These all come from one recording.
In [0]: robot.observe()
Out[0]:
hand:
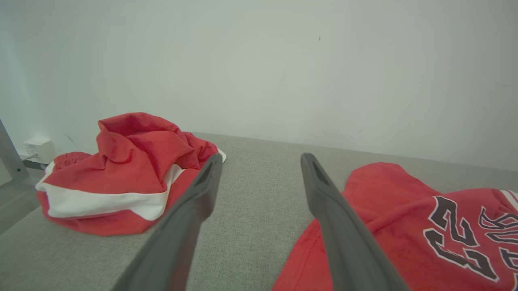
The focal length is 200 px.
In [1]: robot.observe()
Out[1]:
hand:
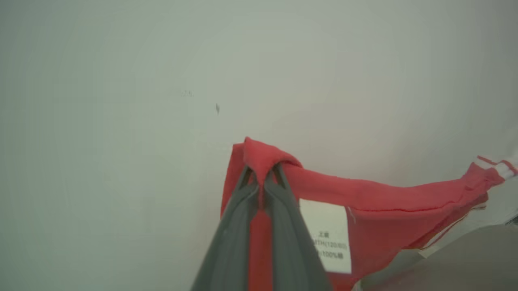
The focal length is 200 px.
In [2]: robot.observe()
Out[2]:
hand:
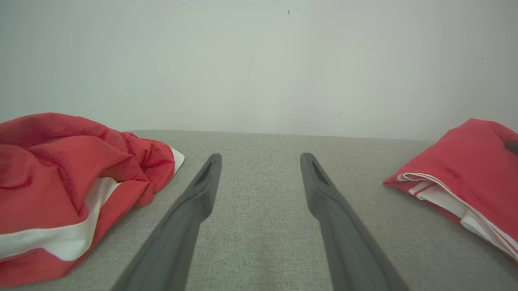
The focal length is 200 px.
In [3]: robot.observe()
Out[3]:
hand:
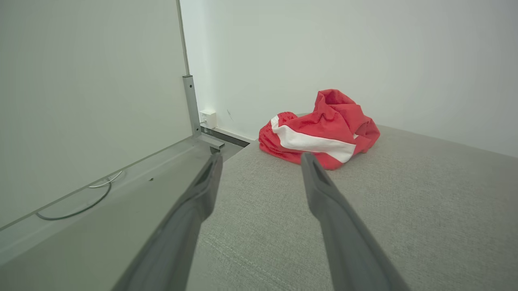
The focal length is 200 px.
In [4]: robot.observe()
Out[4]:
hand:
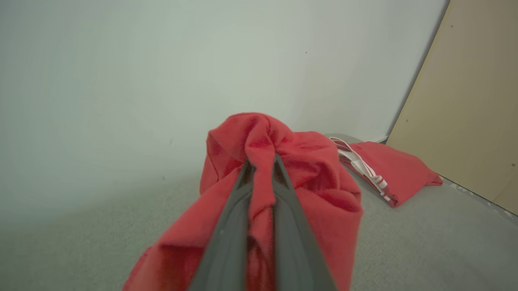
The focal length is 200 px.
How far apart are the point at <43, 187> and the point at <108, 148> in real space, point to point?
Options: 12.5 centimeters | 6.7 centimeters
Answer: 12.5 centimeters
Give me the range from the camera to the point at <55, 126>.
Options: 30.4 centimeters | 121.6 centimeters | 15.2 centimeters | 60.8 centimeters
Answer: 30.4 centimeters
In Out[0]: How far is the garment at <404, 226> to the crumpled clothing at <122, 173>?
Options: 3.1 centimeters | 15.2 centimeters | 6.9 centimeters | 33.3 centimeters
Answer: 33.3 centimeters
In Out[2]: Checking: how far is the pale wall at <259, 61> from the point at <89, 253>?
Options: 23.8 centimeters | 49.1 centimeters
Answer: 49.1 centimeters
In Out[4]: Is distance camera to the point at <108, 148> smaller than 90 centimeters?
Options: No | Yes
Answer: Yes
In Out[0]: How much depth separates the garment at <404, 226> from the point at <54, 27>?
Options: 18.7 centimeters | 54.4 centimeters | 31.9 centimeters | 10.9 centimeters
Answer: 31.9 centimeters
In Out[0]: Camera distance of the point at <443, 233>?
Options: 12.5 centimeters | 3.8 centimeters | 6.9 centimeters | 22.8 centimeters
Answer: 22.8 centimeters
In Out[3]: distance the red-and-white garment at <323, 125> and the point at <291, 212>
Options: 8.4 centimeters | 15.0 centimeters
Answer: 15.0 centimeters
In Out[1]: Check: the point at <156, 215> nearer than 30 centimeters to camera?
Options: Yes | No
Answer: Yes
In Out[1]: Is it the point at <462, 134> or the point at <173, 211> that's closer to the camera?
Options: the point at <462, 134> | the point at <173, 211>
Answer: the point at <173, 211>
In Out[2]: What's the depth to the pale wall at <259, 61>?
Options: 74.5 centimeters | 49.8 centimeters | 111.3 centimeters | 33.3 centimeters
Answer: 49.8 centimeters
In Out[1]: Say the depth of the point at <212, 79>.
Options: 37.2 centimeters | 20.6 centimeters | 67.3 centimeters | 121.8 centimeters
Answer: 20.6 centimeters
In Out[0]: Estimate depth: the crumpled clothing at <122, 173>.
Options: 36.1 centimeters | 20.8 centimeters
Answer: 20.8 centimeters
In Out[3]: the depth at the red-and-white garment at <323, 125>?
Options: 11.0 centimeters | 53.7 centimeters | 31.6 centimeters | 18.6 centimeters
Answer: 31.6 centimeters
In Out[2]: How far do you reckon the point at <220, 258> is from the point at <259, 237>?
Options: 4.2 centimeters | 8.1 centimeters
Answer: 4.2 centimeters
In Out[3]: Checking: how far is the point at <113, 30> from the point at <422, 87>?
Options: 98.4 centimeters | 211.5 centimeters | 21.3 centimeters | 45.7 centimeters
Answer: 98.4 centimeters
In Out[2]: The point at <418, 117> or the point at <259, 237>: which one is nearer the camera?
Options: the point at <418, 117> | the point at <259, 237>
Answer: the point at <259, 237>
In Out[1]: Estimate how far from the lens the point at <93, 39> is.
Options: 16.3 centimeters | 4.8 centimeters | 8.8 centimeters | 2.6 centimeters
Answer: 16.3 centimeters
